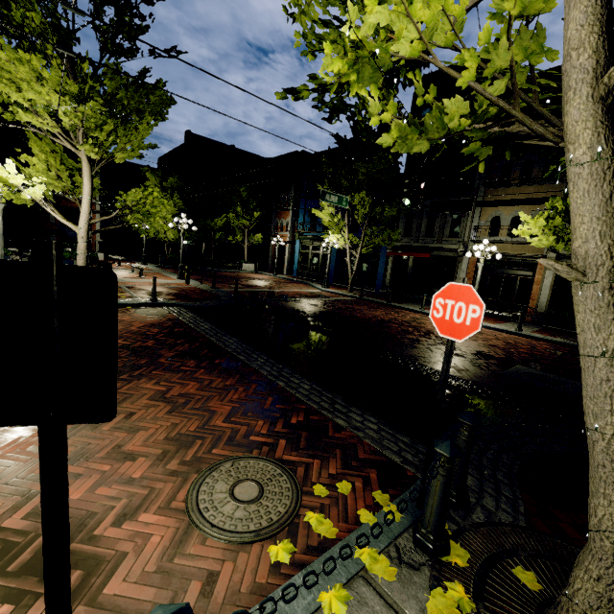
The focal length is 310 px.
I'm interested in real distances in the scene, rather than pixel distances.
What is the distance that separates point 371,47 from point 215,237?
1089 inches

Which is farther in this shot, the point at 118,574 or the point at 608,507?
the point at 118,574

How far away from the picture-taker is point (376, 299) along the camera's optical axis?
1808cm

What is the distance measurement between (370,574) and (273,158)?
116 feet

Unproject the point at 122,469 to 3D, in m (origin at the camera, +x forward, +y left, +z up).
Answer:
(3.01, 1.81, -1.60)

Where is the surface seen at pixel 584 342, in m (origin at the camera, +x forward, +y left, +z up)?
(1.64, -1.49, -0.19)

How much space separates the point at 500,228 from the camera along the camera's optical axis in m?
15.8

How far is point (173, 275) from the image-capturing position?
19.0m

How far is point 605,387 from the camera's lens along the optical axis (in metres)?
1.58

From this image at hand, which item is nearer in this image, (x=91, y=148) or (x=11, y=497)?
(x=11, y=497)

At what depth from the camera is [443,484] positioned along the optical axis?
2260mm

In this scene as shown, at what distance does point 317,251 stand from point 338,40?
25.2m

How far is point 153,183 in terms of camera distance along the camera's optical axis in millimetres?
23906

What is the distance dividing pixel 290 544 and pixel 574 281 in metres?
2.65

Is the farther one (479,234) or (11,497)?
(479,234)

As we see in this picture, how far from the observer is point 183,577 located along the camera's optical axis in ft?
6.91

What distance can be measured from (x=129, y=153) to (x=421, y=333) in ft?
37.5

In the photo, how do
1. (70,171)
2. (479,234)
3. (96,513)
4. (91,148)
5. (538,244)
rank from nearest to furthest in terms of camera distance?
1. (96,513)
2. (91,148)
3. (70,171)
4. (538,244)
5. (479,234)

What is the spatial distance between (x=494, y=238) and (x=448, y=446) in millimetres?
18270

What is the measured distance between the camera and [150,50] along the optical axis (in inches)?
370

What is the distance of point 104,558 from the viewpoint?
217 cm

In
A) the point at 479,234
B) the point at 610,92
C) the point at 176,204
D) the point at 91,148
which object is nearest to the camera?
the point at 610,92

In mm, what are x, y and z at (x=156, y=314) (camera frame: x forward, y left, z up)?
(9375, 4585, -220)
